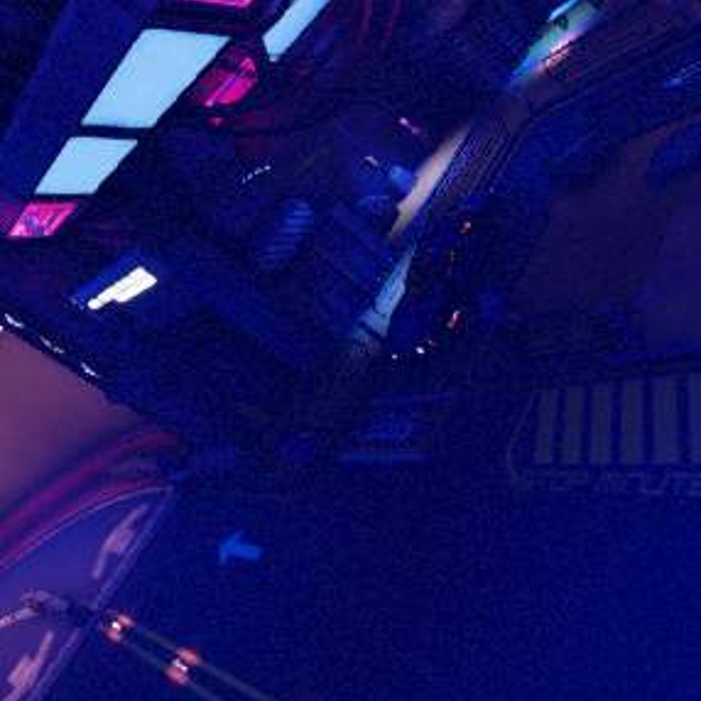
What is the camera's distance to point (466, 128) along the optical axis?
103ft

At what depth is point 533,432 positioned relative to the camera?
15.1 meters

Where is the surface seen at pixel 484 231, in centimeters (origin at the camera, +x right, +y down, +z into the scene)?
(375, -328, 2114)

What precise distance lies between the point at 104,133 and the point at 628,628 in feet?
43.1

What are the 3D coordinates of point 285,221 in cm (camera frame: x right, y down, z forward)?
(-192, -429, 2666)

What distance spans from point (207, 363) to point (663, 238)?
1610 centimetres

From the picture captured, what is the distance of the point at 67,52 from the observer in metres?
13.6

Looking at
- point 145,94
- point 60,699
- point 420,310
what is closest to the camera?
point 145,94

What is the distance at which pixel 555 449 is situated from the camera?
14202 mm

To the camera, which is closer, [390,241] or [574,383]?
[574,383]

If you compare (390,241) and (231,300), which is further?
(390,241)

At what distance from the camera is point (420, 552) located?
51.6 feet

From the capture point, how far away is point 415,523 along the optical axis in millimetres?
16522

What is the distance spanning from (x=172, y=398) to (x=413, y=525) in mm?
11951

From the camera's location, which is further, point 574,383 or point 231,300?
point 231,300

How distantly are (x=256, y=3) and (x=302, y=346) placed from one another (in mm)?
14848

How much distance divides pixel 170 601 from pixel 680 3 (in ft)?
74.1

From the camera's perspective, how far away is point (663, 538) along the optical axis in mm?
10881

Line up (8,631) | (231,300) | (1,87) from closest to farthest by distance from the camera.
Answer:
(1,87), (231,300), (8,631)

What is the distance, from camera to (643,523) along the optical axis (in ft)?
37.3

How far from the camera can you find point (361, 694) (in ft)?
47.5

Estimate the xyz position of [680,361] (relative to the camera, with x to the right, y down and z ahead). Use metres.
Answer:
(5.74, 0.20, 12.83)

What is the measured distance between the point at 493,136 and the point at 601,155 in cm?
953
